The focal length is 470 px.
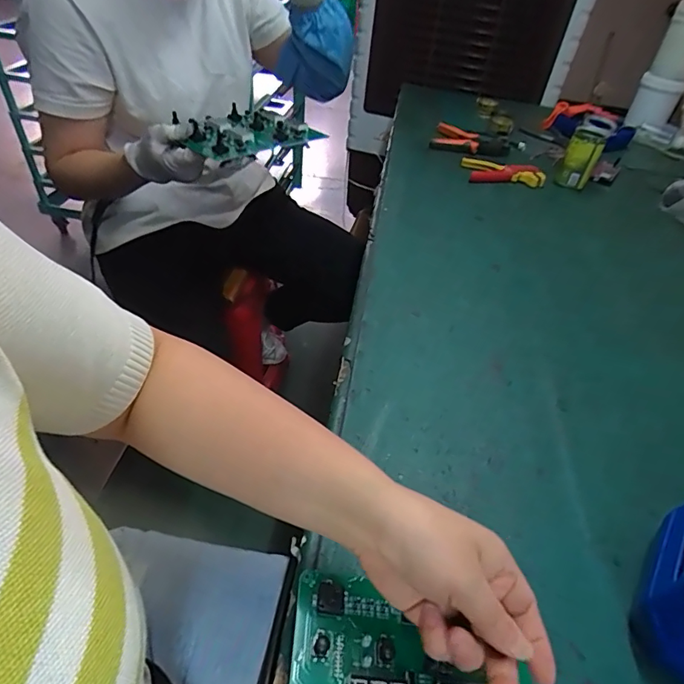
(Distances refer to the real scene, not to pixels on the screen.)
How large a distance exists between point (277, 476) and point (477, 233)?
2.130 ft

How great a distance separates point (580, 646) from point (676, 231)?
0.797 meters

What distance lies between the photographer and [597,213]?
3.026 feet

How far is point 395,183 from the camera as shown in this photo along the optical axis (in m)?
0.961

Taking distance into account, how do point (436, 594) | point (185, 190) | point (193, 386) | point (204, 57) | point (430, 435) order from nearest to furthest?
1. point (436, 594)
2. point (193, 386)
3. point (430, 435)
4. point (204, 57)
5. point (185, 190)

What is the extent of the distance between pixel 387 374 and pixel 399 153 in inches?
28.24

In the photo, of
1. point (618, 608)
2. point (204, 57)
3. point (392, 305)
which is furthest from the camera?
point (204, 57)

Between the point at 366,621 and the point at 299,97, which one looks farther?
the point at 299,97

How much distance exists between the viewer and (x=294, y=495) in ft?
0.979

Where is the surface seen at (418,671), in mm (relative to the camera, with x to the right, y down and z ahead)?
(51, 220, 310)

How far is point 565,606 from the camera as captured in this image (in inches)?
14.39

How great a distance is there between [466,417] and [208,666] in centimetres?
32.5

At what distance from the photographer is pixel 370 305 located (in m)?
0.630

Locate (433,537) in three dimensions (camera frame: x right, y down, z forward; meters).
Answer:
(0.052, 0.111, 0.265)

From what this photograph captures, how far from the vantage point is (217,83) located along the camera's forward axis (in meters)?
0.823

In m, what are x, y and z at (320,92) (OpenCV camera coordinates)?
(-0.043, -0.489, 0.915)

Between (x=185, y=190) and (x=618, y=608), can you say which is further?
(x=185, y=190)

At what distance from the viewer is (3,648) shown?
6.37 inches

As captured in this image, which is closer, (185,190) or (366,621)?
(366,621)

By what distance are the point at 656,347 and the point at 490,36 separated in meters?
1.338

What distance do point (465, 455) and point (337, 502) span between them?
0.219 metres

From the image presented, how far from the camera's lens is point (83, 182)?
822 mm

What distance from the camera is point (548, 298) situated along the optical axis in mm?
686
